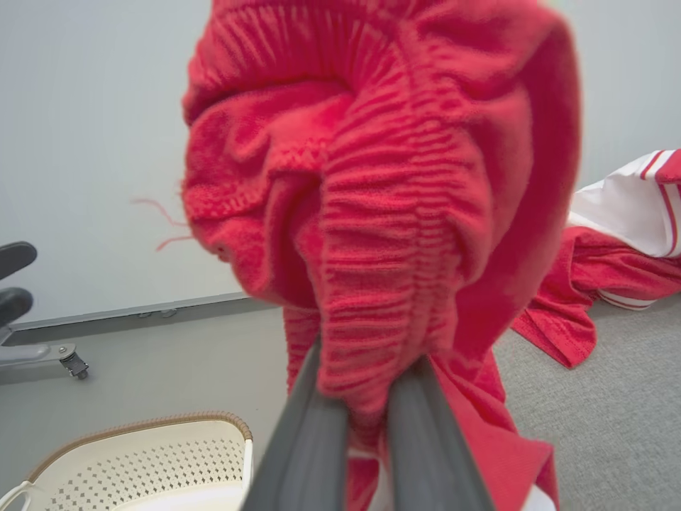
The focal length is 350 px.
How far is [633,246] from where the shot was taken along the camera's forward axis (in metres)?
0.275

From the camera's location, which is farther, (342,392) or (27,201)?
(27,201)

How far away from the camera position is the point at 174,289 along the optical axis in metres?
0.858

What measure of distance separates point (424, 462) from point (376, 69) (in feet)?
0.219

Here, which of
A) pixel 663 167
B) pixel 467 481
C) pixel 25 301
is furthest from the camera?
pixel 663 167

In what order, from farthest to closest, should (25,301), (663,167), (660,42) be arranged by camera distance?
(660,42) → (663,167) → (25,301)

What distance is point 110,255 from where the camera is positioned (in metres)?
0.797

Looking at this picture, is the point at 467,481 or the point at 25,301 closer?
the point at 467,481

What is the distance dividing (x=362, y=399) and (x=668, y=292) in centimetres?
33.9

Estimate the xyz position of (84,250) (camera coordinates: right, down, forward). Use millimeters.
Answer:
(-569, -12, 784)

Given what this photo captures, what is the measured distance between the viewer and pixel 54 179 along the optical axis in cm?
70.6

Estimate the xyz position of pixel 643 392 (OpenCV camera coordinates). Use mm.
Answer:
(210, 95, 226)

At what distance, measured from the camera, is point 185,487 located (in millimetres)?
531

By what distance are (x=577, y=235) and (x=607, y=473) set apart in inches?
6.66

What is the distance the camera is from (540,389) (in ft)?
0.823

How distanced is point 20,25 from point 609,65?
1.133m

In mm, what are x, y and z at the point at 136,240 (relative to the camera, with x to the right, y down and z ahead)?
(-454, -32, 786)

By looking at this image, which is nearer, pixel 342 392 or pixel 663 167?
pixel 342 392

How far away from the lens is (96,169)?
706 millimetres

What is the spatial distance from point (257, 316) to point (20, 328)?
1.905ft

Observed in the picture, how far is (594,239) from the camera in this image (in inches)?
10.79

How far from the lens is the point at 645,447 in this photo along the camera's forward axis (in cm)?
20.0

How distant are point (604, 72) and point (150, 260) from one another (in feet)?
3.577
